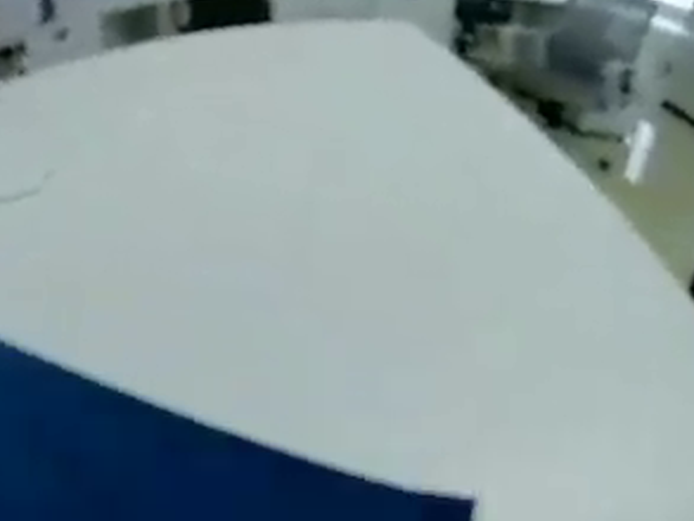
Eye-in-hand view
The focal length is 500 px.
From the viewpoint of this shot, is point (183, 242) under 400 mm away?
yes
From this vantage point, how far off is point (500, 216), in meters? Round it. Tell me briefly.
The estimated depth of point (500, 216) from the camera is 0.29 m.
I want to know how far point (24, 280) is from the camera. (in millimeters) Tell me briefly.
Measured from the camera, point (24, 280) is 262 mm away.
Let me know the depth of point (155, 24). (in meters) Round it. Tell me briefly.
From where the picture was taken, point (155, 24) is about 2.51 m away.
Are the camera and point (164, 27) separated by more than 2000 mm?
yes
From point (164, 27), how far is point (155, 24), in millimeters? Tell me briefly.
Point (164, 27) and point (155, 24) sit about 159 mm from each other.
